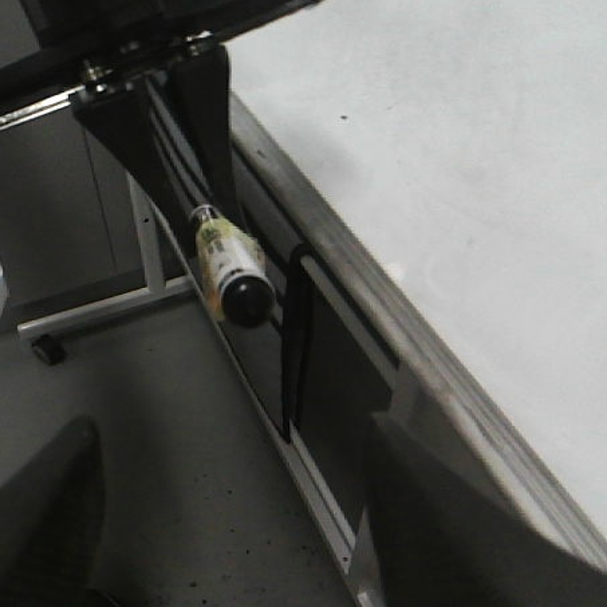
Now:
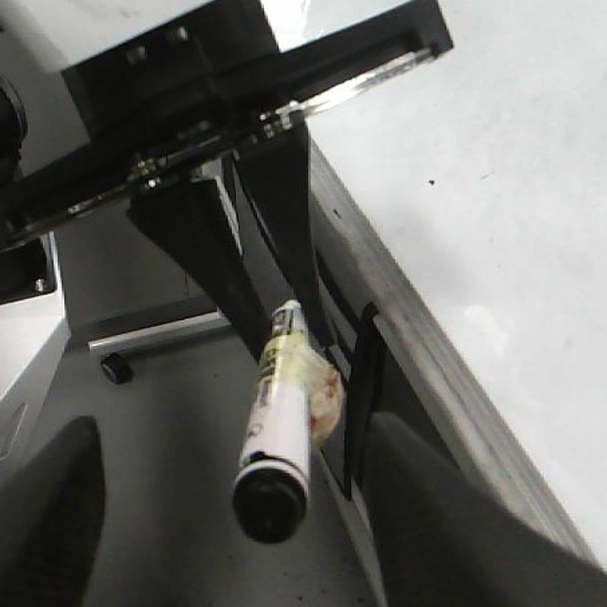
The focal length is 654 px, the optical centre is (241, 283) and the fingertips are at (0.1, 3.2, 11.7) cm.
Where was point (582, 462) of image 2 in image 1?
[488, 340]
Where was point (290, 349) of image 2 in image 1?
[222, 226]
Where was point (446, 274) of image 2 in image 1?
[364, 197]
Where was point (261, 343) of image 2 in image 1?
[194, 233]
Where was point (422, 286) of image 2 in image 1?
[343, 210]
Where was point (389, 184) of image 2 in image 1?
[306, 123]
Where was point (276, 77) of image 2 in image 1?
[201, 5]
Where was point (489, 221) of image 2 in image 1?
[397, 146]
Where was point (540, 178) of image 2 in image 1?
[437, 104]
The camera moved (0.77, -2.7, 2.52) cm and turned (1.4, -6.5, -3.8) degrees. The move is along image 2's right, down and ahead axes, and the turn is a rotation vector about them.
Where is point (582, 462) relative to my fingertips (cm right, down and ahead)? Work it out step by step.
Same point in image 1: (488, 340)
Lens distortion: small
Without the rotation = (488, 340) rotated by (-1.4, 6.5, 3.8) degrees = (573, 379)
Parallax in y = 379 − 462 = -83 px
Pixels from centre = 379 − 283 = 96 px
Depth = (focal length × move down − pixels from centre × move ahead) / parallax = (654 × (-2.7) − 96 × 2.52) / (-83) = (-1765.8 − 241.92) / (-83) = -2007.72 / (-83) = 24.2 cm
Right of the camera = (x − centre x) × depth / focal length = (582 − 241) × 24.2 / 654 = 12.6 cm
Down from the camera = (y − centre y) × depth / focal length = (462 − 283) × 24.2 / 654 = 6.6 cm
From the fingertips = (right, down, depth) − fingertips = (12.6, 6.6, 24.2) − (0.1, 3.2, 11.7) = (12.5, 3.4, 12.5) cm
Would closing now pinch that exact spot? no
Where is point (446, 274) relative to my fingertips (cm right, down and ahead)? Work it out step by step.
Same point in image 1: (364, 197)
Lens distortion: small
Without the rotation = (364, 197) rotated by (-1.4, 6.5, 3.8) degrees = (447, 222)
Parallax in y = 222 − 274 = -52 px
Pixels from centre = 222 − 283 = -61 px
Depth = (focal length × move down − pixels from centre × move ahead) / parallax = (654 × (-2.7) − (-61) × 2.52) / (-52) = (-1765.8 − (-153.72)) / (-52) = -1612.08 / (-52) = 31.0 cm
Right of the camera = (x − centre x) × depth / focal length = (446 − 241) × 31.0 / 654 = 9.7 cm
Down from the camera = (y − centre y) × depth / focal length = (274 − 283) × 31.0 / 654 = -0.4 cm
From the fingertips = (right, down, depth) − fingertips = (9.7, -0.4, 31.0) − (0.1, 3.2, 11.7) = (9.6, -3.6, 19.3) cm
Would closing now pinch that exact spot? no
